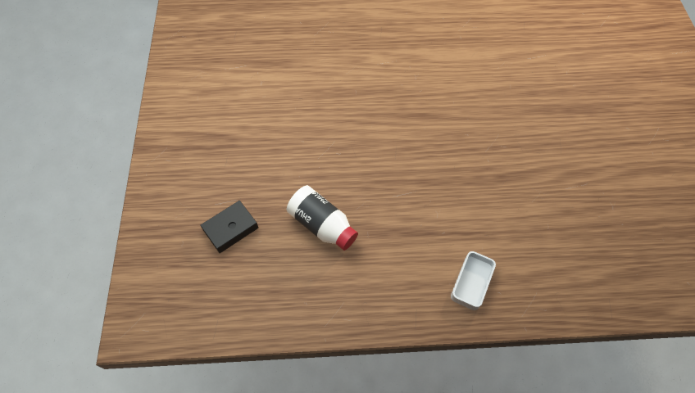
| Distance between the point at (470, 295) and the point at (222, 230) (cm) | 34 cm |
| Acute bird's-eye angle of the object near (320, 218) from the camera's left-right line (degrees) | 41 deg |
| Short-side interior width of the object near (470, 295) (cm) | 3 cm |
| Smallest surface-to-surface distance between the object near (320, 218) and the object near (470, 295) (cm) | 14 cm |
